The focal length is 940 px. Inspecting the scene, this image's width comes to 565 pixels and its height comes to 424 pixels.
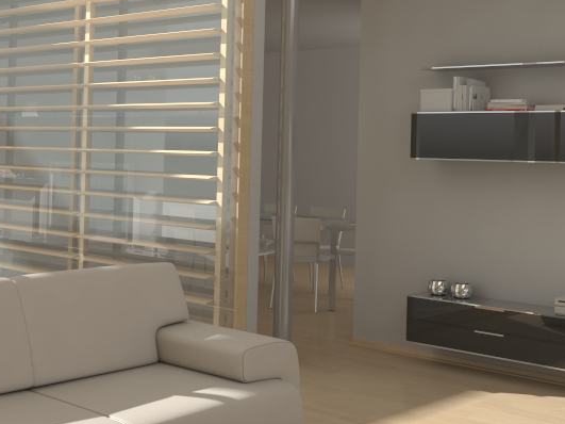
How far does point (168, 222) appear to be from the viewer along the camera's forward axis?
5452 mm

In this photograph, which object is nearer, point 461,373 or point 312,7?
point 461,373

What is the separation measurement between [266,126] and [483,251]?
6.62 meters

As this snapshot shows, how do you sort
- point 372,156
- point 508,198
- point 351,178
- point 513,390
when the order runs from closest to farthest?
1. point 513,390
2. point 508,198
3. point 372,156
4. point 351,178

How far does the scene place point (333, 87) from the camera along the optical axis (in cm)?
1178

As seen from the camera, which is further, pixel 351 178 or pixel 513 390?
pixel 351 178

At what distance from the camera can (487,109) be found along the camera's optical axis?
5.89 metres

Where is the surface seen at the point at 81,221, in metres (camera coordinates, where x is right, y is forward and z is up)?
(-1.06, 4.98, -0.05)

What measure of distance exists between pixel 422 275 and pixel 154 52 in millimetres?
2492

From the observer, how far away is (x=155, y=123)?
533cm

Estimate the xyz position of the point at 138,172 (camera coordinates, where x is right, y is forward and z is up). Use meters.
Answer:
(-0.80, 5.25, 0.22)

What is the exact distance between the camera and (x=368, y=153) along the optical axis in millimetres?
6811

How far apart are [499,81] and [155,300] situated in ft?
9.81

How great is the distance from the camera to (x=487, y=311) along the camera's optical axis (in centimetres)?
590

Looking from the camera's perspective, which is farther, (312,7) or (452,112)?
(312,7)

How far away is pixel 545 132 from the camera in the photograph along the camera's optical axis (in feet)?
18.4

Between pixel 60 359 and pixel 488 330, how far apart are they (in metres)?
3.02

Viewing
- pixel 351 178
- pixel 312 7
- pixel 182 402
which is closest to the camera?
pixel 182 402

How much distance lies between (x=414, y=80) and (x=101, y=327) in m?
3.36

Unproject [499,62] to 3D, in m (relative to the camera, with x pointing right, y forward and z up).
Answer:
(1.41, 6.11, 0.97)

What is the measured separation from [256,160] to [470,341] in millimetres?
1748

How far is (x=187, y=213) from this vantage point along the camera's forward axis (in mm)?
5562

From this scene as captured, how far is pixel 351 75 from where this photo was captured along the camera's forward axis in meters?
11.6
